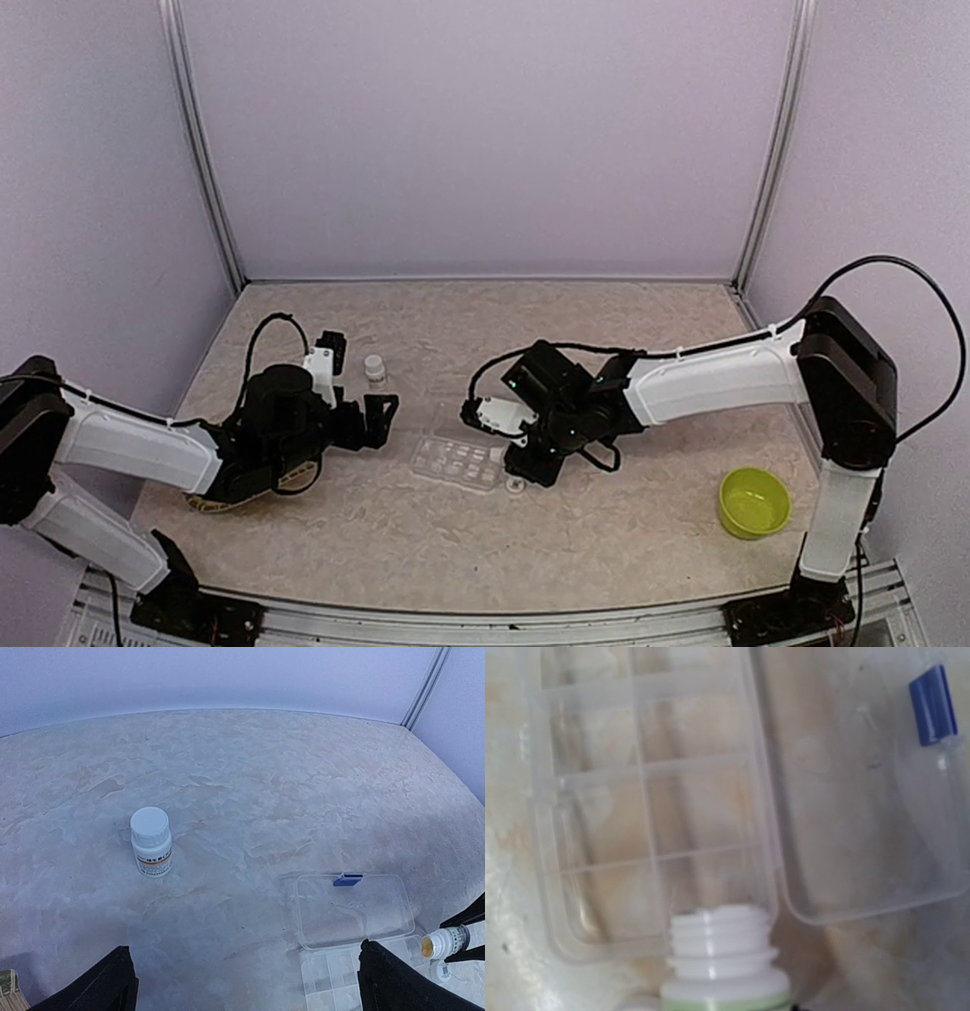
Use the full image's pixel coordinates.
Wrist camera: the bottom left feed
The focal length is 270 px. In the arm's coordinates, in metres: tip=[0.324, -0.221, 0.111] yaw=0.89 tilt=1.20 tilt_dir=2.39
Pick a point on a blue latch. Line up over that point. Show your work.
Blue latch: pixel (348, 881)
Spot straight below the gripper: (218, 994)
Gap right in the picture ~ 0.122 m
Gap up in the picture ~ 0.103 m
Picture right, in the arm's axes = (cos(yaw), sin(yaw)) = (cos(0.89), sin(0.89)) = (0.629, 0.777)
Picture up, in the arm's axes = (-sin(yaw), cos(yaw)) = (-0.777, 0.629)
Move = gap right * picture right + gap up * picture up = 0.122 * (0.629, 0.777) + 0.103 * (-0.777, 0.629) = (-0.003, 0.160) m
Target = tip + move = (0.324, -0.221) + (-0.003, 0.160) = (0.321, -0.061) m
Length of the move = sqrt((-0.003)**2 + 0.160**2) = 0.160 m
Lined up already (within 0.02 m)? 0.160 >= 0.02, so no
